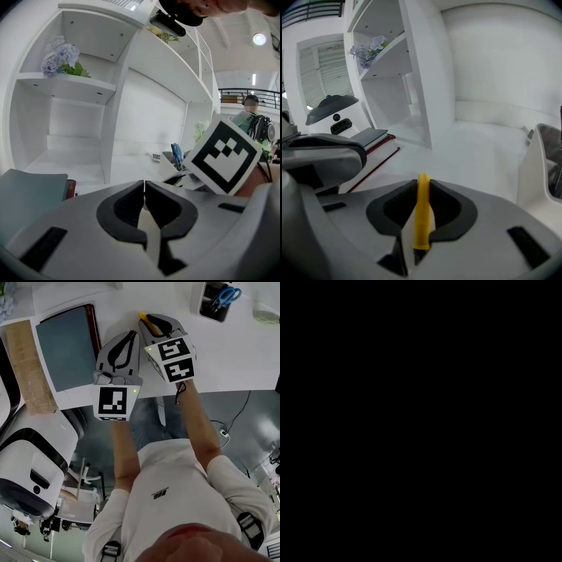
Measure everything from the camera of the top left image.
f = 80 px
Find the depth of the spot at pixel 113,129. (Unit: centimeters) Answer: About 19.0 centimeters from the camera.
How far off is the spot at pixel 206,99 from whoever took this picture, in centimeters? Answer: Maybe 49.8 centimeters.
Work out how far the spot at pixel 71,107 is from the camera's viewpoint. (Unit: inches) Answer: It's roughly 11.9 inches from the lens.
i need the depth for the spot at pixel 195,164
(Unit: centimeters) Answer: 6.7 centimeters.
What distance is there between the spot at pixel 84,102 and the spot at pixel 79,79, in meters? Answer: 0.221 meters
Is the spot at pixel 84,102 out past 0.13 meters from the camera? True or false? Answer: true
